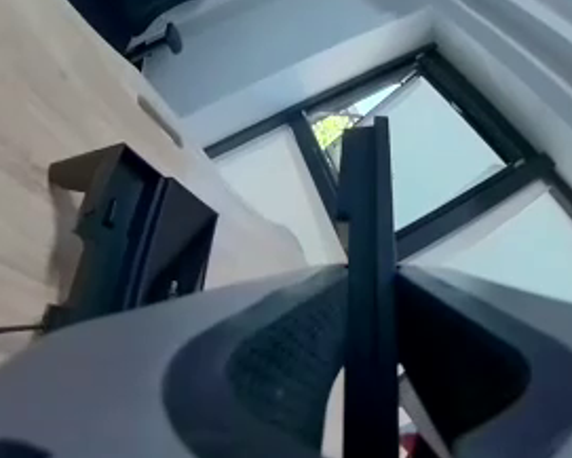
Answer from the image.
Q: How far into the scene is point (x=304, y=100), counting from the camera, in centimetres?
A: 150.7 centimetres
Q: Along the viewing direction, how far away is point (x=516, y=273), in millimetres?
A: 1039 millimetres
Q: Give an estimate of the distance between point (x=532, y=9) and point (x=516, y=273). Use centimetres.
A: 108.6 centimetres
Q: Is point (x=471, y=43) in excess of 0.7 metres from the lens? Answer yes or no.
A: yes
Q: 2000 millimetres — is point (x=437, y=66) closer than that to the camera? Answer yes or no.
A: yes
